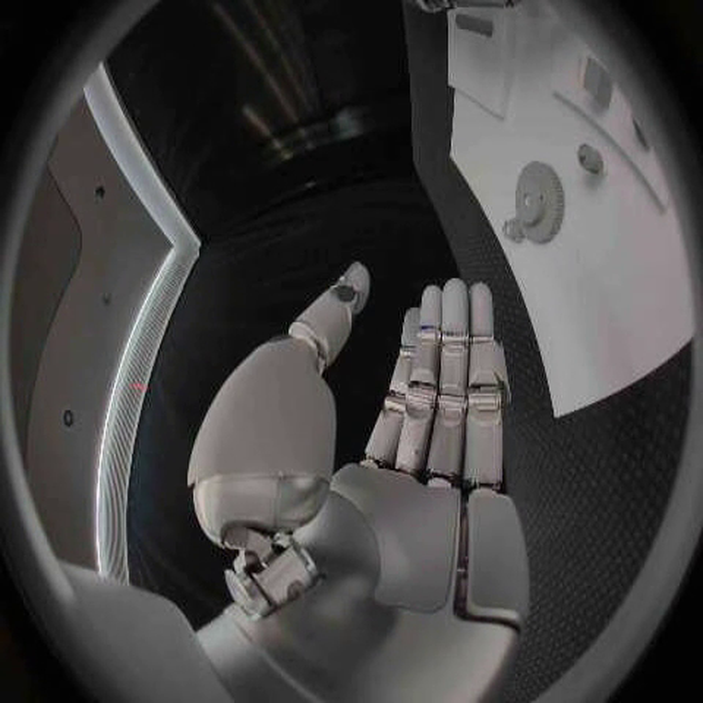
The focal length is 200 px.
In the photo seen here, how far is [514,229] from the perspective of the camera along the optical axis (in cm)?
13.4

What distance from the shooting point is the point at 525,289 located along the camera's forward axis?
149 millimetres
